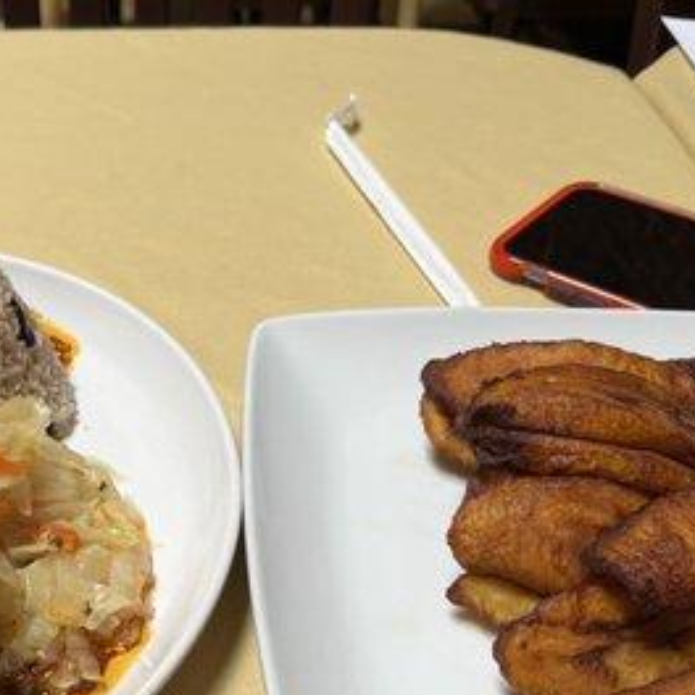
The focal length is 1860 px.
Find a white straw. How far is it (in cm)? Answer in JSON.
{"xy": [396, 209], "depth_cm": 69.0}
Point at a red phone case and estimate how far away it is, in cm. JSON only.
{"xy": [583, 288], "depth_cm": 63.1}
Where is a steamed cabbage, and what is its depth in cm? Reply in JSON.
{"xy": [38, 546], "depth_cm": 55.5}
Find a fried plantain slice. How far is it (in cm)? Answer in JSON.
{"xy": [627, 651], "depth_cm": 48.4}
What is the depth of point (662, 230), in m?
0.645
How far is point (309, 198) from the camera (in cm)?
71.2
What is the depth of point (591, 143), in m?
0.726
